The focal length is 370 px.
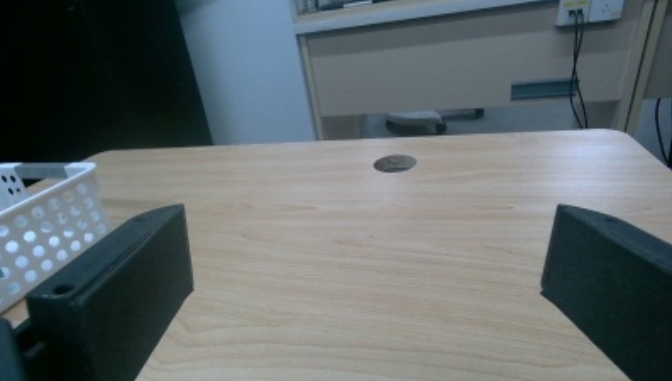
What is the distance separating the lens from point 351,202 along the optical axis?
14.39 inches

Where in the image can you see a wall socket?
[584,5]

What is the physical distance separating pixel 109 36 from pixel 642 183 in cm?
147.0

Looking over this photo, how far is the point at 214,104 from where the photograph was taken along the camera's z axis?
1696 millimetres

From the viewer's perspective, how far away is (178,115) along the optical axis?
147.6cm

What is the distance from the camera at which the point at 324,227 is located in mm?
331

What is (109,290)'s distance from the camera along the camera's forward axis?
63 millimetres

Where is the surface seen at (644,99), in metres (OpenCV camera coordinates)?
(0.996, -0.296, 1.191)

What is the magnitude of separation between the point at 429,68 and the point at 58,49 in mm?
1233

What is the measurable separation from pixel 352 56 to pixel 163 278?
145.1 cm

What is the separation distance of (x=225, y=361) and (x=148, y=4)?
146.3cm

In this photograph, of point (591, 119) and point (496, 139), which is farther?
point (591, 119)

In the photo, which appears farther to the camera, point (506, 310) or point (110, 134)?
point (110, 134)

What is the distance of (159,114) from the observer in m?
1.414

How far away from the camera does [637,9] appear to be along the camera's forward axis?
1.087m

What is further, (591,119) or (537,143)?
(591,119)

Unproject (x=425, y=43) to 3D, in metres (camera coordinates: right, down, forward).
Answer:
(0.321, -0.528, 1.318)

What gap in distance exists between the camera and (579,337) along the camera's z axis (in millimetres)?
197
